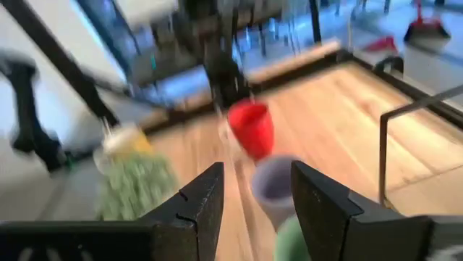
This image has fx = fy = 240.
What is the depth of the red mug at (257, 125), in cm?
47.4
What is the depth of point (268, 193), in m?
0.38
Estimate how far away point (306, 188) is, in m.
0.09
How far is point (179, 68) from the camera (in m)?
0.99
